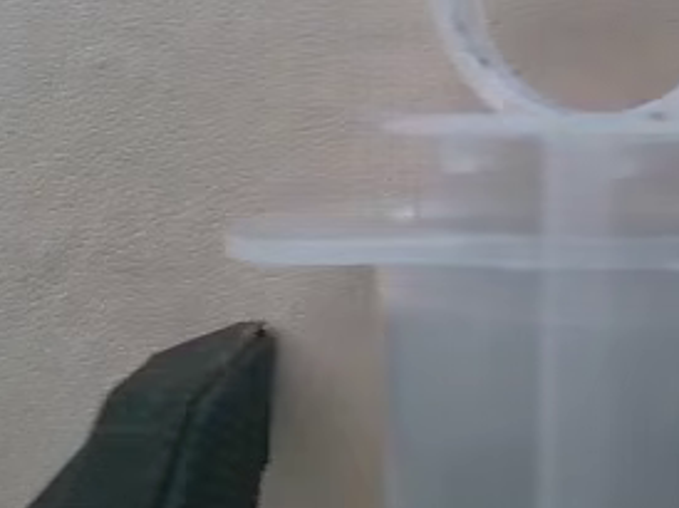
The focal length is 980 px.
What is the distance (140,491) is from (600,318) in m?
0.038

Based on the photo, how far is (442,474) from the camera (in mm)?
88

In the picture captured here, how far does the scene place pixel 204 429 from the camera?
8.3 cm

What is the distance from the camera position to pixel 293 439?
9.8 centimetres

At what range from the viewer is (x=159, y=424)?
8.3 cm

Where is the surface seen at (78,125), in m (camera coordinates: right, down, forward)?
(-0.026, -0.013, 0.102)

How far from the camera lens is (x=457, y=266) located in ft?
0.284

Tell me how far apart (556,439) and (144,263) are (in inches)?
1.80

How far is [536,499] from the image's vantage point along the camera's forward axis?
0.080 meters

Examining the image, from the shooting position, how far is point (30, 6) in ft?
0.336

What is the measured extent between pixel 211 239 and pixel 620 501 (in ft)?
0.156

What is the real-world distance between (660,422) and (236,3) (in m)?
0.058

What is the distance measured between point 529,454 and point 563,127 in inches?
1.17

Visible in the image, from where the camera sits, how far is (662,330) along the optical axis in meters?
0.076

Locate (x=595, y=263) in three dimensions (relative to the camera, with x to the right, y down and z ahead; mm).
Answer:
(21, 1, 77)

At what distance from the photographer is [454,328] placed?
8.7cm

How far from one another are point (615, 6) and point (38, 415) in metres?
0.070

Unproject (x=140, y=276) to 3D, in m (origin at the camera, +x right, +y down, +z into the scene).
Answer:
(-0.020, 0.002, 0.101)
